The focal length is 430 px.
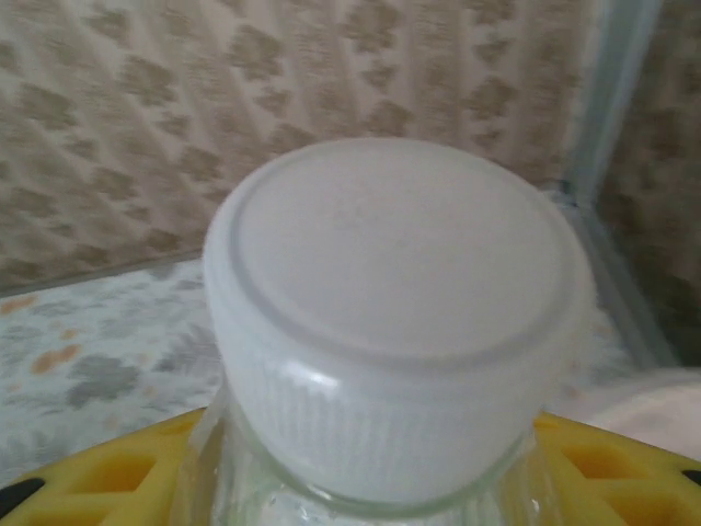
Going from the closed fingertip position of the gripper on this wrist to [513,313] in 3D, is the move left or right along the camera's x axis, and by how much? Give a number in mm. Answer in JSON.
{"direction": "right", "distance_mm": 18}

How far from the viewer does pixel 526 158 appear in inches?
26.37

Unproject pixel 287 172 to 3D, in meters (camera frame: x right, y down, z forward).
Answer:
(-0.011, -0.014, 0.068)

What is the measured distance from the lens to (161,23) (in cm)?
47.5

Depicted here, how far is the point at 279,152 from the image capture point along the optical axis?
62.7cm

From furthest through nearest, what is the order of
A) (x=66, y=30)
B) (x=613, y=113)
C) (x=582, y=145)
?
(x=582, y=145) > (x=613, y=113) > (x=66, y=30)

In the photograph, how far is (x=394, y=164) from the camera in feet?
0.229

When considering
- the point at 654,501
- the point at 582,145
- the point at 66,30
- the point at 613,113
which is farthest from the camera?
the point at 582,145

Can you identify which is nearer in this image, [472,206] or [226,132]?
[472,206]

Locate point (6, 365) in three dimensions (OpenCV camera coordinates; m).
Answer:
(-0.567, 0.167, 0.689)

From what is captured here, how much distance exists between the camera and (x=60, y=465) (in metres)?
0.067

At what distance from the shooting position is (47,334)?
0.709 m

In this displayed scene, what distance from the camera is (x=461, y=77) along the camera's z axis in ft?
1.816

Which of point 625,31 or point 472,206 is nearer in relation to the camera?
point 472,206

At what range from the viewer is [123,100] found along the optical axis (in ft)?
1.783

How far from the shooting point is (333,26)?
49.2 cm

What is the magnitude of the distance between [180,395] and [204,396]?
0.037 metres

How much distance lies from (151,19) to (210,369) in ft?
1.461

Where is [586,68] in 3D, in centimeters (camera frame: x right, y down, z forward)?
(30.5, -25.4, 55.3)

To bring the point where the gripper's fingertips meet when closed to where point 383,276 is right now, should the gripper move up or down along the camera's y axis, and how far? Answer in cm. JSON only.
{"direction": "up", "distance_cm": 3.4}

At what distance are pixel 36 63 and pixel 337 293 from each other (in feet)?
2.066

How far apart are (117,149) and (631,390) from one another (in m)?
0.652

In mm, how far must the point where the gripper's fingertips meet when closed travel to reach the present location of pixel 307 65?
518

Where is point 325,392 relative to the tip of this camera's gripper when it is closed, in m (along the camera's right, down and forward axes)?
(-0.004, -0.021, -0.046)

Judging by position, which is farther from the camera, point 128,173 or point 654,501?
point 128,173

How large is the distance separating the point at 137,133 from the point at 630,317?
0.697m

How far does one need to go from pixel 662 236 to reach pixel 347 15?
0.459 m
